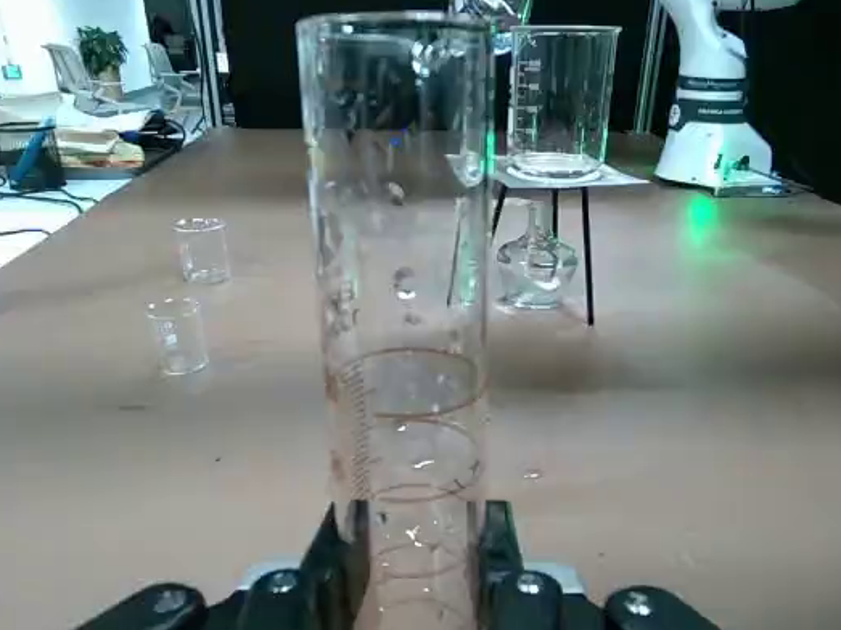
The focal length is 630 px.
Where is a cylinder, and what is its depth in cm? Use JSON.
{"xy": [394, 84], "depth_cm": 9.9}
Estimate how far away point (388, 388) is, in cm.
11.6
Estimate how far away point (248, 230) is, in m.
0.813
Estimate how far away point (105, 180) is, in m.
1.069
